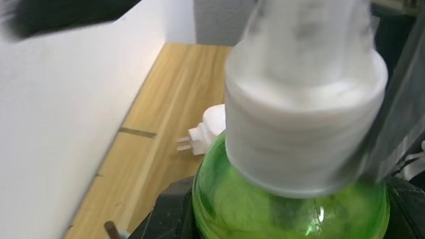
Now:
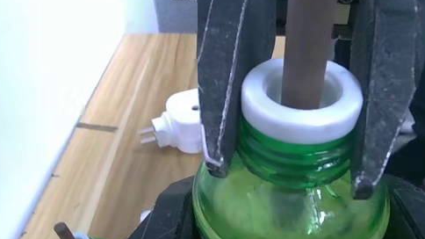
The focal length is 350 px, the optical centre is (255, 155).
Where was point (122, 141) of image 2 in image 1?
[160, 147]
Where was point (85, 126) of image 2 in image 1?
[127, 131]
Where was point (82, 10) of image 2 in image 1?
[131, 23]
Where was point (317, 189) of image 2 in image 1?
moved
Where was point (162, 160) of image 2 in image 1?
[196, 167]
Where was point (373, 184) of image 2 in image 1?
on the gripper
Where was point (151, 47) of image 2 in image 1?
[190, 58]
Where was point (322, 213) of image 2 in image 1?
moved
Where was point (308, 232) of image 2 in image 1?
moved
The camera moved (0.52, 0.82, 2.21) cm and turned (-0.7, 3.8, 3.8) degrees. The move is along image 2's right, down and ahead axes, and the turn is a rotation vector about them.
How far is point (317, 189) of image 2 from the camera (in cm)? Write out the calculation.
Match in image 1: it moved, so can't triangulate
Estimated depth ≈ 6.4 cm
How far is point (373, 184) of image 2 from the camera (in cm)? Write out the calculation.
Match in image 1: it moves with the camera, so can't triangulate
Estimated depth ≈ 6.4 cm
